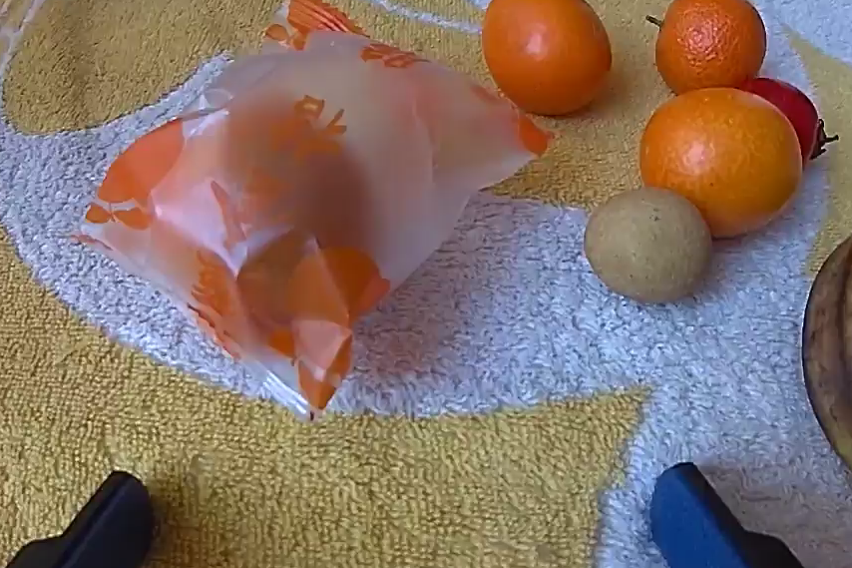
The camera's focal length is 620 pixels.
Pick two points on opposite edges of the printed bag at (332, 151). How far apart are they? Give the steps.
Actual size ~ 6.6 cm
Edge pixels: (190, 318), (416, 54)
Size in the image = sqrt((416 - 190)**2 + (318 - 54)**2) = 348 px
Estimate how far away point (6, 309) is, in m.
0.14
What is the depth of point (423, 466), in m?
0.11
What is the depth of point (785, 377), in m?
0.12
